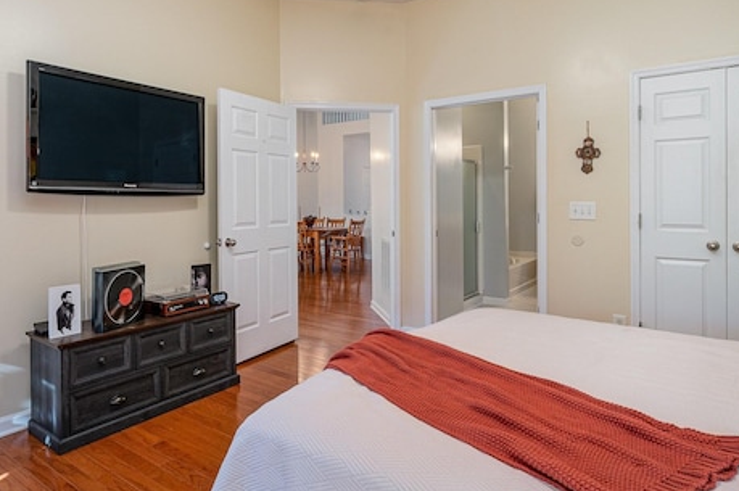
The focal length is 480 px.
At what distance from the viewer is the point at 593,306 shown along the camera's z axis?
3.46 metres

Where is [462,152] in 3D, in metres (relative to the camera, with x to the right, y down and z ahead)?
(1.03, -1.04, 5.33)

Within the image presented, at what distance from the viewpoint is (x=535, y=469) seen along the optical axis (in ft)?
3.33

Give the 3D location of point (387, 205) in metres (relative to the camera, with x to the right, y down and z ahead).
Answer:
(0.18, -0.43, 5.08)

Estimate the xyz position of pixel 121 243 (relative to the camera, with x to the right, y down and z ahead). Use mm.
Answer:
(-1569, -13, 2966)

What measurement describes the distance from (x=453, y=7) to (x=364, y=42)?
79cm

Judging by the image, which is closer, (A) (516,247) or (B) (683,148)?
(B) (683,148)

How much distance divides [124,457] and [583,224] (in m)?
3.14

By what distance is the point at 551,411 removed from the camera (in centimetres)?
128

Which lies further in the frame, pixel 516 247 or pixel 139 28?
pixel 516 247

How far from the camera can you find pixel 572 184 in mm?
3487

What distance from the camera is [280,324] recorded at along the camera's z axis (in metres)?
3.94

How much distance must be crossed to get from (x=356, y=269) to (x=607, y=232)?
5.10 m

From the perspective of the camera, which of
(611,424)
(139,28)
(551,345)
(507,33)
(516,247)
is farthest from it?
(516,247)

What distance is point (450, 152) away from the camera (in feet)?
15.0

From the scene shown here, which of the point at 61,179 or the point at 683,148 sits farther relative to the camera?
the point at 683,148

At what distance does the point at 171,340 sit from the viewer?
2.78 meters

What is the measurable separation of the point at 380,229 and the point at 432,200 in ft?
3.94

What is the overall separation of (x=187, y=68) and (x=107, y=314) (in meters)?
1.82

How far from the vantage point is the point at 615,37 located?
3250 mm

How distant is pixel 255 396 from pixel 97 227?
1403 millimetres

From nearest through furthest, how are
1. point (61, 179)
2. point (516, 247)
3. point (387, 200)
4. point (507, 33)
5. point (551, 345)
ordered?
point (551, 345)
point (61, 179)
point (507, 33)
point (387, 200)
point (516, 247)

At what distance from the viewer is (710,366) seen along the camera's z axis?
1.67 m
